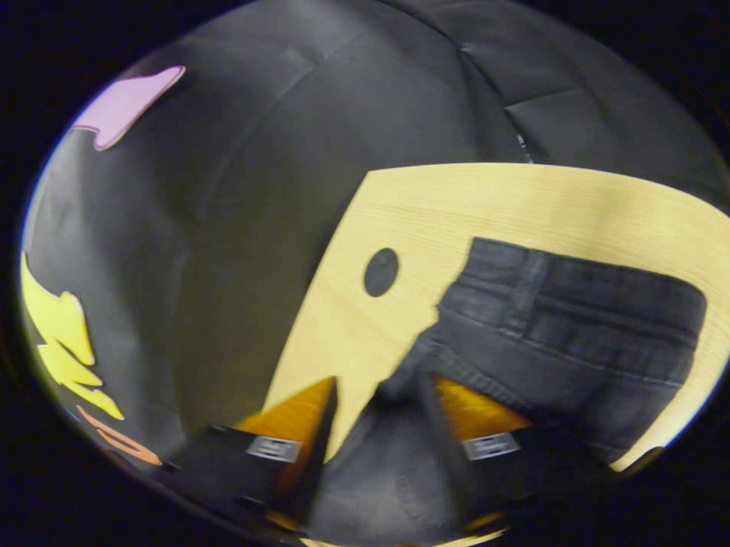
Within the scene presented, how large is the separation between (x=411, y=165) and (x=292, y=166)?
194 mm

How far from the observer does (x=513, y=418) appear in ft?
0.240

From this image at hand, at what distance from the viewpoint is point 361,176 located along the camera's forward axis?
35.7cm

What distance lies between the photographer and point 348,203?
36.6 centimetres

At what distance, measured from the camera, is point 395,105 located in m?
0.311

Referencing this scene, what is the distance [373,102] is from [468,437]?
0.446 meters

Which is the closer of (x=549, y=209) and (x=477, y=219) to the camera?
(x=549, y=209)

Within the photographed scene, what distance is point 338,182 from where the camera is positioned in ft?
1.129

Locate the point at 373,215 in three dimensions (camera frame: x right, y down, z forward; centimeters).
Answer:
(1.1, -8.5, 31.0)

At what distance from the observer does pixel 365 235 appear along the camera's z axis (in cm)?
30.9

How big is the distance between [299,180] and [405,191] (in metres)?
0.150

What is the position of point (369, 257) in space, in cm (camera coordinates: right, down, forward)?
(0.6, -2.1, 28.7)

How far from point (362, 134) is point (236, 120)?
0.191 metres

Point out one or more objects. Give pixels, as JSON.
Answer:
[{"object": "waist", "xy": [577, 304]}]

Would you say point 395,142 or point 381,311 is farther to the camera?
point 395,142

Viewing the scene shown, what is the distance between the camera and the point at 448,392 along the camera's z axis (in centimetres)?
11.2

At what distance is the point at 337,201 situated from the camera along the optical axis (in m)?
0.356

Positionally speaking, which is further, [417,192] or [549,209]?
[417,192]
